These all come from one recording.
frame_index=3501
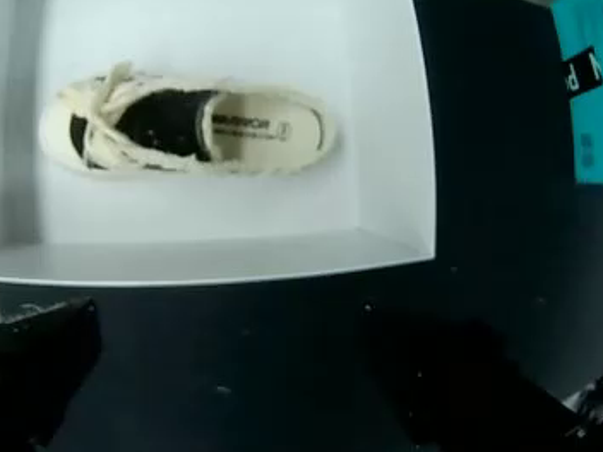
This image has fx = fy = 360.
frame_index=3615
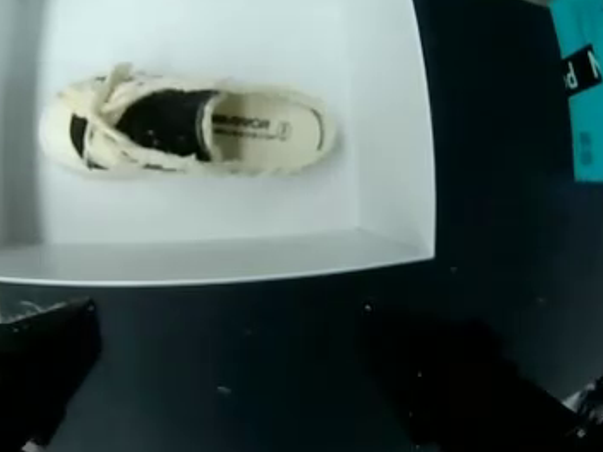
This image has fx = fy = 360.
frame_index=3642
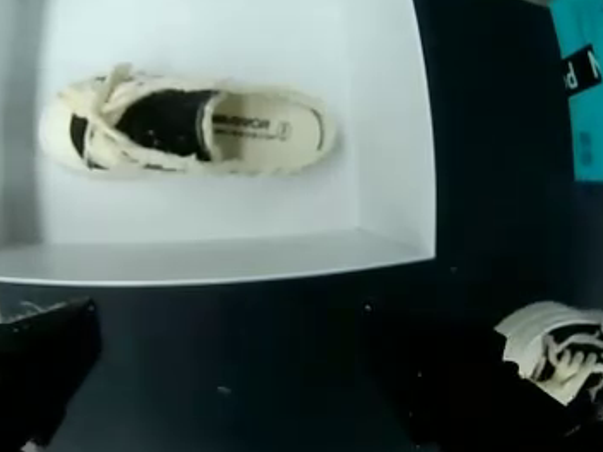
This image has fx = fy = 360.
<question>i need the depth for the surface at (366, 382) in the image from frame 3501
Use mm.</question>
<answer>About 399 mm</answer>
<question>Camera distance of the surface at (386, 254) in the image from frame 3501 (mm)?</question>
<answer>About 250 mm</answer>
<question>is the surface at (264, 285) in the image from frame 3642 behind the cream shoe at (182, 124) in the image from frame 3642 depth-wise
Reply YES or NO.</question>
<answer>YES</answer>
